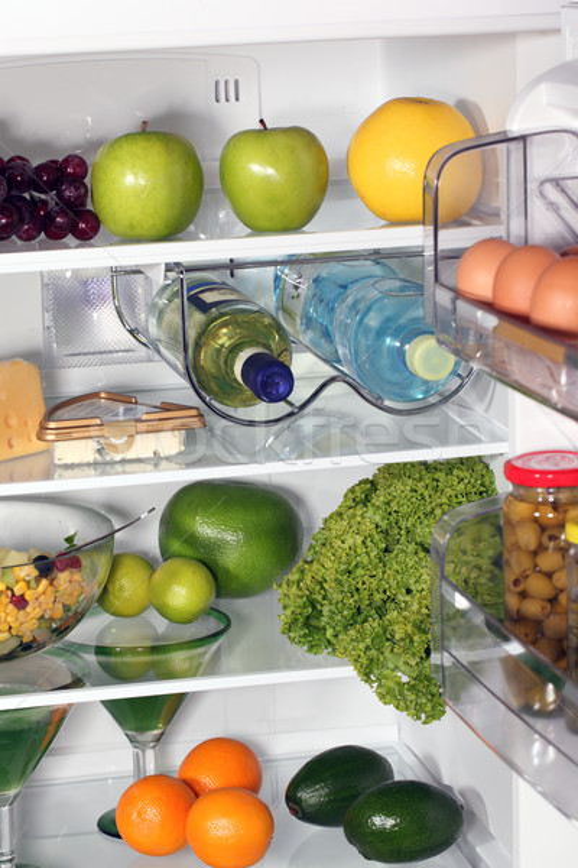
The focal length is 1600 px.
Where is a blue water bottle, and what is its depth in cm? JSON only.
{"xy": [366, 327], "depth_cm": 118.2}
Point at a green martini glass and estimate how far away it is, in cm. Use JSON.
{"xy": [146, 664], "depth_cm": 131.6}
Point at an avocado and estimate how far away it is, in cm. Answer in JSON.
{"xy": [403, 822], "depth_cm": 129.5}
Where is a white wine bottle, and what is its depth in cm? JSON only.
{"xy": [223, 342], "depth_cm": 120.3}
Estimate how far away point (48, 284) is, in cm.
135.3
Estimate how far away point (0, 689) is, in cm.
128.5
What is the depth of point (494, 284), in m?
0.947
